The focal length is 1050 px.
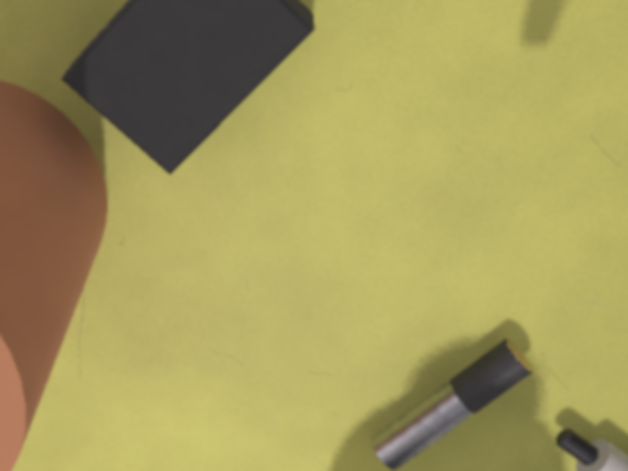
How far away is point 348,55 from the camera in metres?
0.236

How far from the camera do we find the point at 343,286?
0.259 meters

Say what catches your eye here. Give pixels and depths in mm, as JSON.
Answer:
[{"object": "battery", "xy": [451, 405], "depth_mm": 263}, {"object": "block", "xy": [190, 44], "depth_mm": 217}]

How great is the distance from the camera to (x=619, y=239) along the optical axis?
256 mm

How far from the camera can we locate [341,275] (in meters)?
0.258

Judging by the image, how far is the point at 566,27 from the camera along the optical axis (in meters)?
0.234

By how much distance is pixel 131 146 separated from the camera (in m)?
0.243
